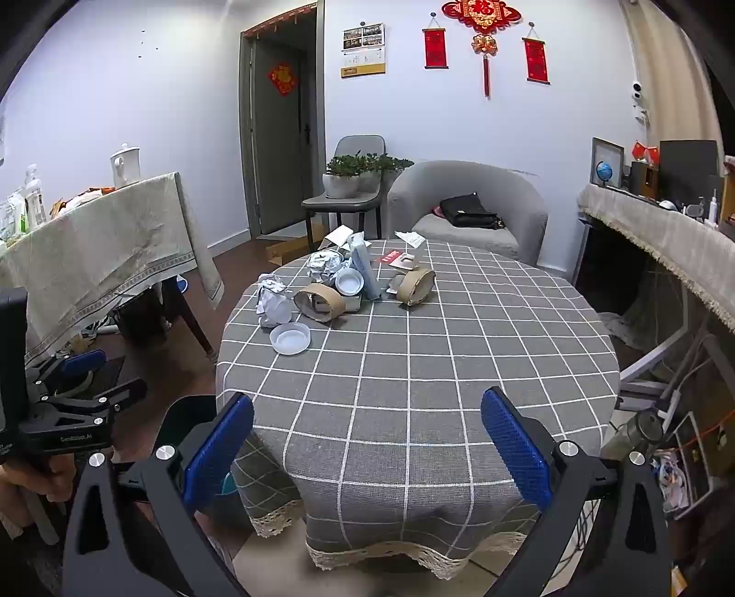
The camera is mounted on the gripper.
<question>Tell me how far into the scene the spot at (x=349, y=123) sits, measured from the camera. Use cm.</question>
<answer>about 159 centimetres</answer>
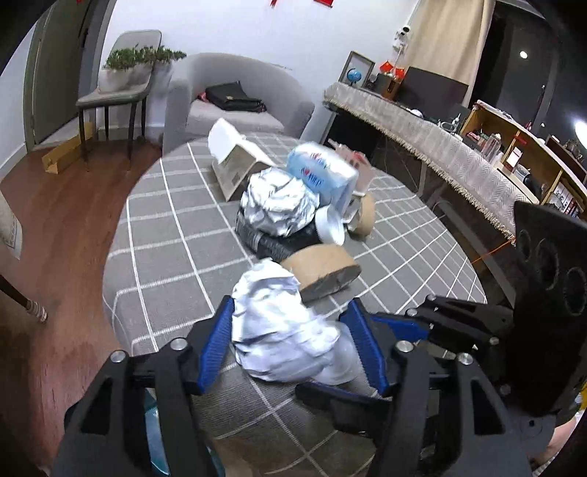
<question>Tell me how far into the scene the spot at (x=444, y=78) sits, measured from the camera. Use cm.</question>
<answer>about 92 centimetres</answer>
